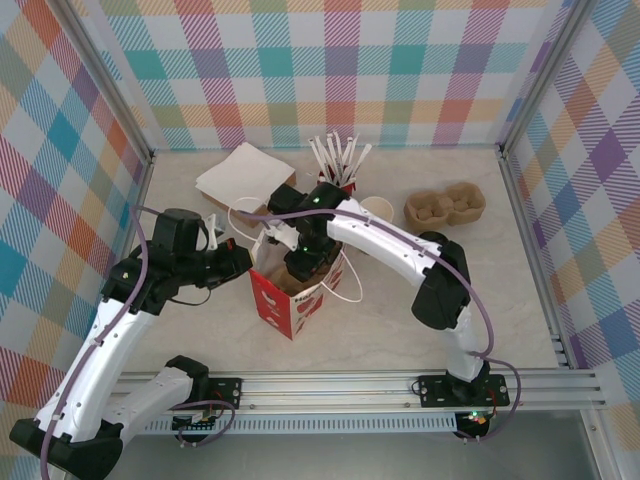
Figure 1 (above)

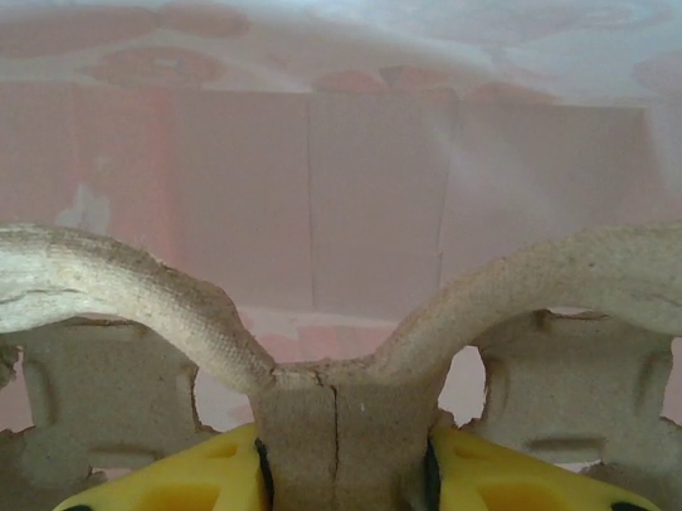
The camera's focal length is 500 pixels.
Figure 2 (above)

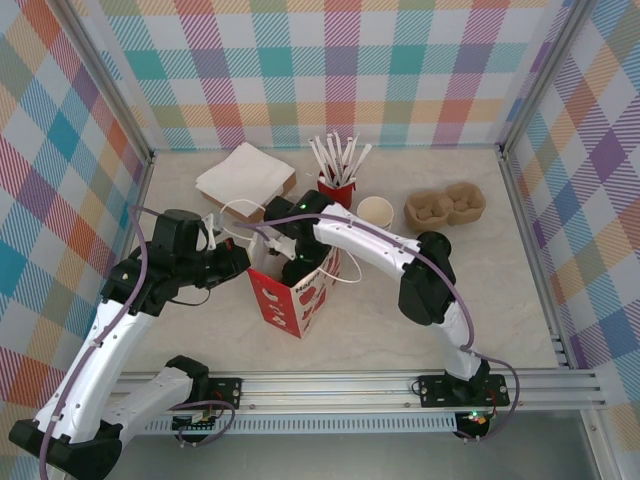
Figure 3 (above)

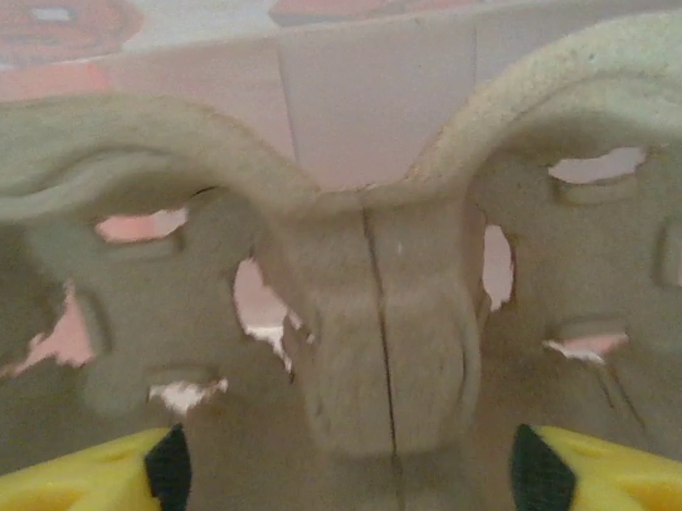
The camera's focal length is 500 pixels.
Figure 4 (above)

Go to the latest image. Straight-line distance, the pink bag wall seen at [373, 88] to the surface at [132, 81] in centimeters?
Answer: about 8.8 cm
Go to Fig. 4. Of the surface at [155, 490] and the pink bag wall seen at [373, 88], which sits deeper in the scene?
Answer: the pink bag wall seen at [373, 88]
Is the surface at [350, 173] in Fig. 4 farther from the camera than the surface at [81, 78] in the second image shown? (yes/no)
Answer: no
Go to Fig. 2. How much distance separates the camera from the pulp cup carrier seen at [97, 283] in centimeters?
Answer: about 6.5 cm
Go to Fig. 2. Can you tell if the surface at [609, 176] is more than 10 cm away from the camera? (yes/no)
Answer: yes
